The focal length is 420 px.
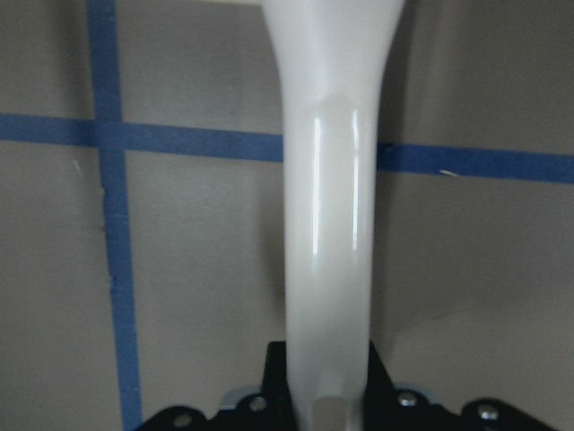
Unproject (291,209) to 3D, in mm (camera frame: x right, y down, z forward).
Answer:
(1, -2, 116)

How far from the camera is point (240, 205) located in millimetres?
157

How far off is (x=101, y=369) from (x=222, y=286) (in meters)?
0.07

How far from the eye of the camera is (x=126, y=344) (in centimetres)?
18.2

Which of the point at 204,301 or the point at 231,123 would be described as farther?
the point at 204,301

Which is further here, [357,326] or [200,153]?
[200,153]

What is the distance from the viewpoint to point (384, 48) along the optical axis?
11.2 cm

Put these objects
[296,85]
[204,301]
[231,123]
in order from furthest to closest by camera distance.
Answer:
[204,301] → [231,123] → [296,85]

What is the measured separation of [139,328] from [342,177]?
0.12 m

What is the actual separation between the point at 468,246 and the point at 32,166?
168 millimetres

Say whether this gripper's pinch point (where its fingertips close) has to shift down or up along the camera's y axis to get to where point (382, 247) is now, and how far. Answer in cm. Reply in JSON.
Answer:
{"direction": "up", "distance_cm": 4.6}

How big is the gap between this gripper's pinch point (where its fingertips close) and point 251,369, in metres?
0.04

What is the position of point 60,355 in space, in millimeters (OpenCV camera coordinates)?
(-102, 62, 186)

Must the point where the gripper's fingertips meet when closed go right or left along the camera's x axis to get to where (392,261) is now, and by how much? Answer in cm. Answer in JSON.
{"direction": "right", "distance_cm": 2.8}

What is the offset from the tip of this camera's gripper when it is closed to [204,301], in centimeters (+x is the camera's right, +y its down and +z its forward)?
(-4.7, -2.3, 1.2)

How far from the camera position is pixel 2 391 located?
196 millimetres

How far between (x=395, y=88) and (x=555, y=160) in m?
0.06

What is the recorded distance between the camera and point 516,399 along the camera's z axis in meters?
0.18

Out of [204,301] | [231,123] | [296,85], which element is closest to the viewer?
[296,85]

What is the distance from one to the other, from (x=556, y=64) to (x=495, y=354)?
11.3 centimetres

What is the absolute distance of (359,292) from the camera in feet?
0.38

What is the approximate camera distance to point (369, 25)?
106 mm

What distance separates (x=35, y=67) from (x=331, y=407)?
150mm

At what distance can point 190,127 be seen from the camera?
0.488 feet

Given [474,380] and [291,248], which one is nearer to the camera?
[291,248]

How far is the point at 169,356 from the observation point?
0.18m

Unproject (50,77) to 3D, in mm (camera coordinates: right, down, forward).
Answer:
(-84, -49, 146)
